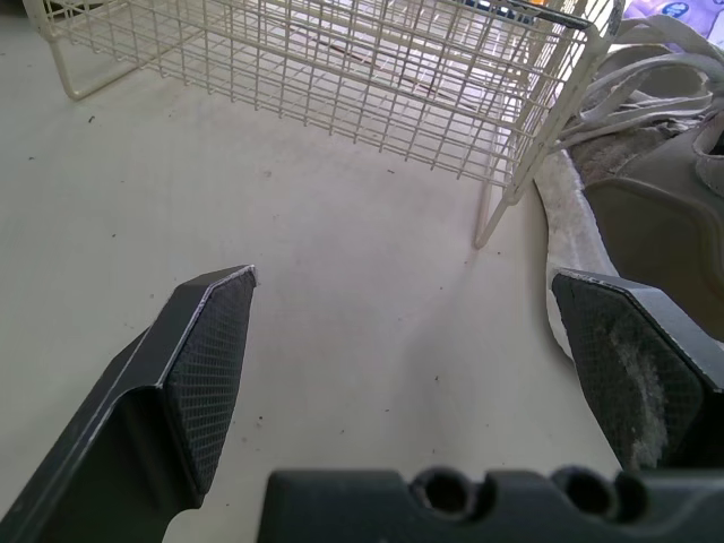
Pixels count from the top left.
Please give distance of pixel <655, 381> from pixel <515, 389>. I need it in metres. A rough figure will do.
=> 0.11 metres
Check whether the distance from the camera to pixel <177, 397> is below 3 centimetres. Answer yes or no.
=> no
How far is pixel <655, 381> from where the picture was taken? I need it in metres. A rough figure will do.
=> 0.07 metres
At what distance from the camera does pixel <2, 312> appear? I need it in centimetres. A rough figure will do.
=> 15 centimetres
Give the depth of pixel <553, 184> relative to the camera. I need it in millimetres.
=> 256 millimetres
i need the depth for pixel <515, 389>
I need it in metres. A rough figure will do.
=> 0.17 metres
